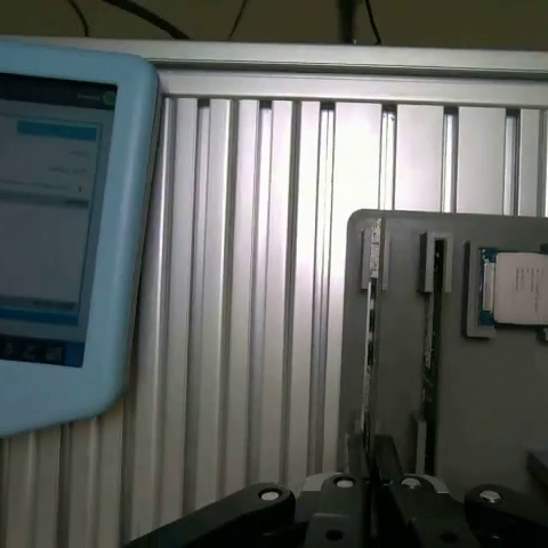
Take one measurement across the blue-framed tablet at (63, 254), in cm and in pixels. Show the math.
True span ~ 21.4 cm
Opposite edges: (63, 48), (63, 421)
Span in the image = 421 - 48 = 373 px
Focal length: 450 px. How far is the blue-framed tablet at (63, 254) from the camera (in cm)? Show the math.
Depth = focal length * true span / span in the image = 450 * 21.4 / 373 = 25.8 cm
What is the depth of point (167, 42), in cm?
28.8
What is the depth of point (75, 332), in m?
0.25
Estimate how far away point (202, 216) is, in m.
0.29
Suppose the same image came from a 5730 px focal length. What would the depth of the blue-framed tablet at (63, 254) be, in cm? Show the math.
Depth = focal length * true span / span in the image = 5730 * 21.4 / 373 = 328.7 cm
